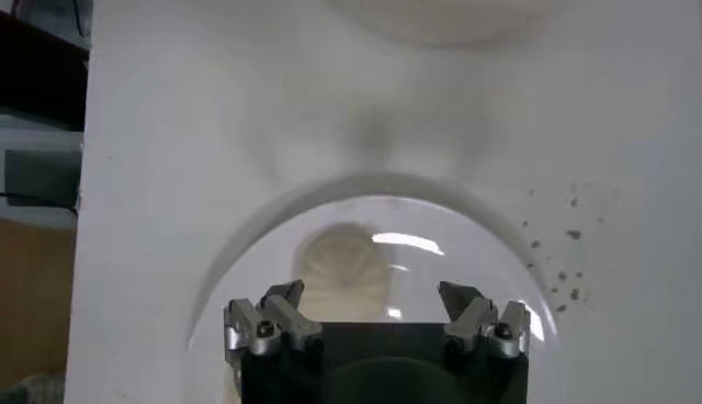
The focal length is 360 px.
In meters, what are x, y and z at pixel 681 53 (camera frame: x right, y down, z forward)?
(0.335, -0.154, 0.367)

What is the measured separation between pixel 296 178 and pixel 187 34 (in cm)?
16.4

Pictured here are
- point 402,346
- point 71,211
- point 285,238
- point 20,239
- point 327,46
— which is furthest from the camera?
point 20,239

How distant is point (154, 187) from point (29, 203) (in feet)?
2.354

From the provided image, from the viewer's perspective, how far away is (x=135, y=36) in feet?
1.043

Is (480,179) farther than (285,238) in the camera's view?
Yes

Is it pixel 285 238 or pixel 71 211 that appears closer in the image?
pixel 285 238

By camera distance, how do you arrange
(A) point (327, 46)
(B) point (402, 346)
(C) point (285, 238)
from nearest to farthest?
(B) point (402, 346) < (C) point (285, 238) < (A) point (327, 46)

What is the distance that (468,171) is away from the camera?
339mm

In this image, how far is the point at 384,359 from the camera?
13.7cm

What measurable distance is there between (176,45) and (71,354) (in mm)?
277

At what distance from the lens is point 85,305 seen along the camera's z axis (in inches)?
11.72

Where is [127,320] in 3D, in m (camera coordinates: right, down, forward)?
(-0.192, 0.098, 0.301)

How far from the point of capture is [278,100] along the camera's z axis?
1.071ft

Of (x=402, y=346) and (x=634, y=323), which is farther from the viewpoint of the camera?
(x=634, y=323)

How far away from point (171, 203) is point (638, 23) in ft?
1.605

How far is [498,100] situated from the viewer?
34.6cm

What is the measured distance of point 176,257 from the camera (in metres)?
0.308

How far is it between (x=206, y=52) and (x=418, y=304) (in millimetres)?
297

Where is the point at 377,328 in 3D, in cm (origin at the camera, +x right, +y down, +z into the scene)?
(1.0, 5.6, 16.0)

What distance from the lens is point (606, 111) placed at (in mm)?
356

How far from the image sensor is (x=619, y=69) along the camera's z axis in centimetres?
36.0

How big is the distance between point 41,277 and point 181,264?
3.258 ft
